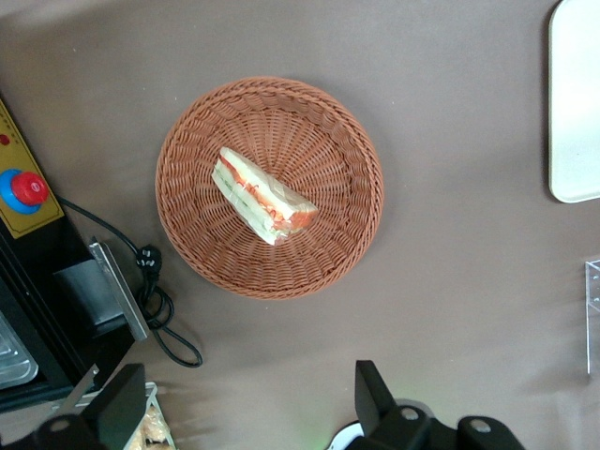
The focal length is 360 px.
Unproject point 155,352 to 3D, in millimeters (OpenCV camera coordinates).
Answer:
(-250, 208, 614)

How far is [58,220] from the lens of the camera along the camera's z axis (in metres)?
0.500

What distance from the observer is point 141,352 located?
61.4 cm

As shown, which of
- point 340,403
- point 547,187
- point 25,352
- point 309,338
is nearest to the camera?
point 25,352

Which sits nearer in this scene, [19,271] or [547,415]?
[19,271]

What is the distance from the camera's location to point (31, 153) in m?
0.502

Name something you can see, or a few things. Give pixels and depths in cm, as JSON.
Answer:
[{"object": "basket", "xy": [192, 242], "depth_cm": 50.3}]

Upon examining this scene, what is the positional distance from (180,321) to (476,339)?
0.489 meters

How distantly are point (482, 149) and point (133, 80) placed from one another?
0.473 metres

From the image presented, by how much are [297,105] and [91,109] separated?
0.278 m

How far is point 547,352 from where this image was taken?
60.5cm

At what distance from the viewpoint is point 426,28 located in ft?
1.461

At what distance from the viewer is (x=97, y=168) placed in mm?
509

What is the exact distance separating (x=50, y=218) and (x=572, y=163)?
71.1 centimetres

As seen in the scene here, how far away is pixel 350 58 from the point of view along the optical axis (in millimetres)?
458

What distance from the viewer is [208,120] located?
456mm

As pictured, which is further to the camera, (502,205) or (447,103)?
(502,205)

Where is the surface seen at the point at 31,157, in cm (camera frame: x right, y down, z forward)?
(-36.3, -9.7, 48.3)
